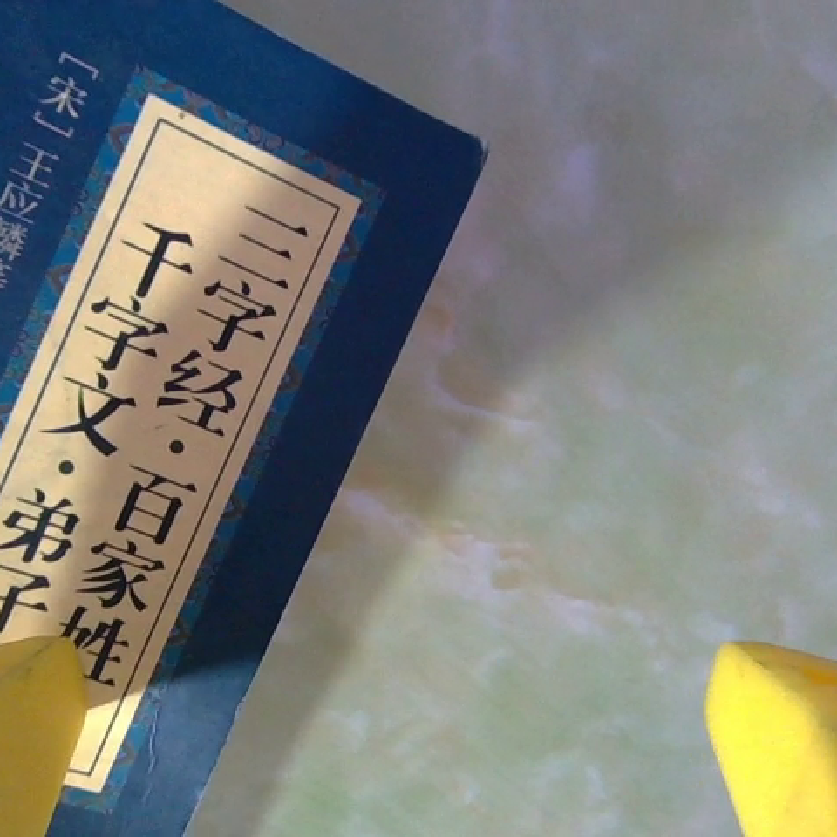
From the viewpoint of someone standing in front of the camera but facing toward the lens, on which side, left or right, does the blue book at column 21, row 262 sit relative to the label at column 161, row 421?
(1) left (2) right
(2)
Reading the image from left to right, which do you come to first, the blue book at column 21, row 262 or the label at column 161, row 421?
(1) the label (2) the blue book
(2)
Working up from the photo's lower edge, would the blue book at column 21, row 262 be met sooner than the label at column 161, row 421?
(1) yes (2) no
(2)
